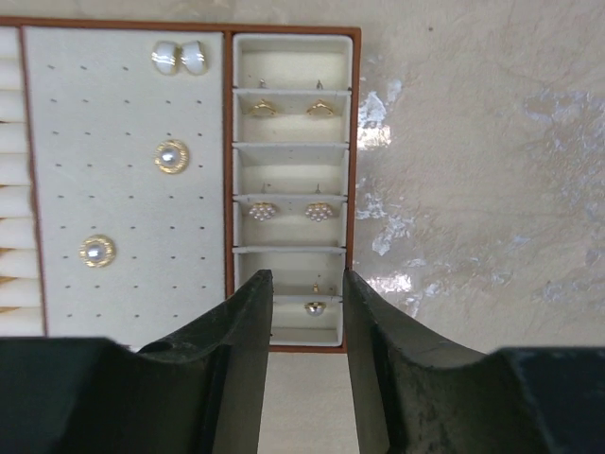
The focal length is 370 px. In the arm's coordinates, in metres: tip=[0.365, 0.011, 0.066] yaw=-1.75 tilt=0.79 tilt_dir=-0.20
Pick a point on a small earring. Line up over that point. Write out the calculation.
Small earring: pixel (315, 307)
Going straight down, the gripper lands at: (306, 258)
Gap right in the picture ≈ 0.005 m
Gap up in the picture ≈ -0.024 m
Picture right, in the arm's axes = (cos(yaw), sin(yaw)) = (cos(-1.75), sin(-1.75)) = (-0.178, -0.984)
Picture up, in the arm's axes = (-sin(yaw), cos(yaw)) = (0.984, -0.178)
Move = gap right · picture right + gap up · picture up = 0.005 · (-0.178, -0.984) + (-0.024) · (0.984, -0.178) = (-0.025, -0.001) m
New position = tip + move = (0.365, 0.011) + (-0.025, -0.001) = (0.340, 0.010) m
Length of the move = √((-0.025)² + (-0.001)²) = 0.025 m
Already lined up (within 0.02 m)? 0.025 ≥ 0.02, so no
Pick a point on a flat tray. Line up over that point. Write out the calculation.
Flat tray: pixel (132, 236)
Going straight down, the gripper lands at: (306, 258)
Gap right in the picture ≈ -0.082 m
Gap up in the picture ≈ 0.014 m
Picture right, in the arm's axes = (cos(yaw), sin(yaw)) = (cos(-1.75), sin(-1.75)) = (-0.178, -0.984)
Picture up, in the arm's axes = (-sin(yaw), cos(yaw)) = (0.984, -0.178)
Move = gap right · picture right + gap up · picture up = -0.082 · (-0.178, -0.984) + 0.014 · (0.984, -0.178) = (0.028, 0.078) m
New position = tip + move = (0.365, 0.011) + (0.028, 0.078) = (0.393, 0.089) m
Length of the move = √(0.028² + 0.078²) = 0.083 m
Already lined up (within 0.02 m)? 0.083 ≥ 0.02, so no
